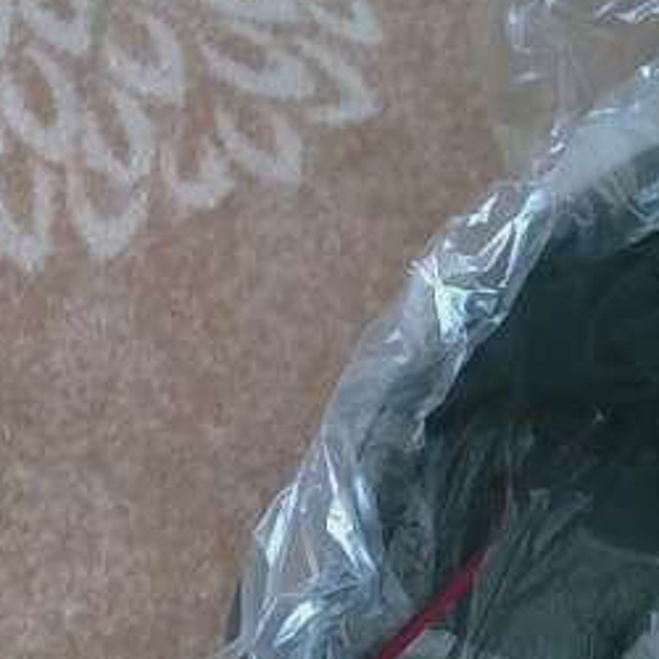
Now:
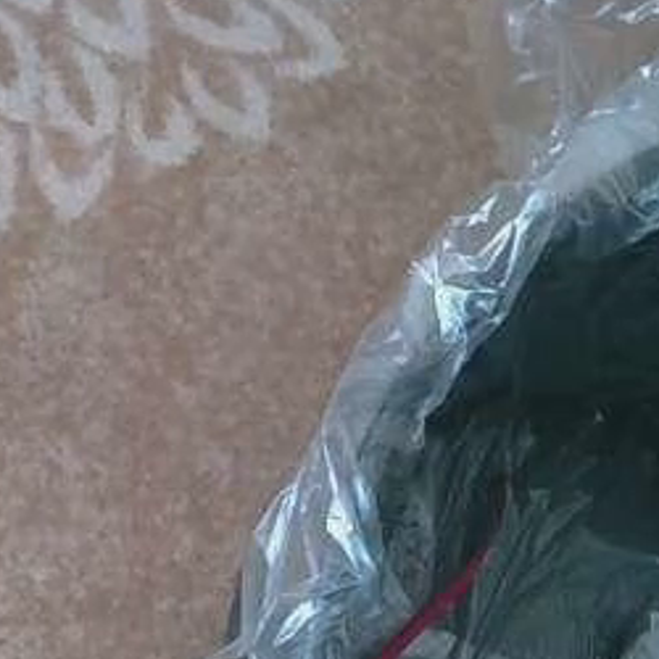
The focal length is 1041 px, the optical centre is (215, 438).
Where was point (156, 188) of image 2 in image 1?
[189, 230]
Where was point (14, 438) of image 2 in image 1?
[46, 475]
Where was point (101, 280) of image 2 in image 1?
[133, 320]
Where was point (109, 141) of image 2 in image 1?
[144, 182]
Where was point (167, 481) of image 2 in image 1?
[195, 519]
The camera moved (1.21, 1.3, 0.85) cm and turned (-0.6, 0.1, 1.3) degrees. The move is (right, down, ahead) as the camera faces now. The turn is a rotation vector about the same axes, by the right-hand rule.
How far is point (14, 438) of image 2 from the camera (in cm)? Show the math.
In image 1: (46, 475)
Lens distortion: small
Corrected for the turn = (46, 475) rotated by (0.6, -0.1, -1.3) degrees = (45, 468)
Disparity in x = 45 - 14 = 31 px
Pixels from centre = 45 - 215 = -170 px
Depth = (focal length × move right - pixels from centre × move ahead) / disparity = (1041 × 1.21 - (-170) × 0.85) / 31 = (1259.61 - (-144.5)) / 31 = 1404.11 / 31 = 45.3 cm
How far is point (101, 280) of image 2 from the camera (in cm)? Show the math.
In image 1: (133, 320)
Lens distortion: small
Corrected for the turn = (133, 320) rotated by (0.6, -0.1, -1.3) degrees = (128, 311)
Disparity in y = 311 - 280 = 31 px
Pixels from centre = 311 - 438 = -127 px
Depth = (focal length × move down - pixels from centre × move ahead) / disparity = (1041 × 1.3 - (-127) × 0.85) / 31 = (1353.3 - (-107.95)) / 31 = 1461.25 / 31 = 47.1 cm
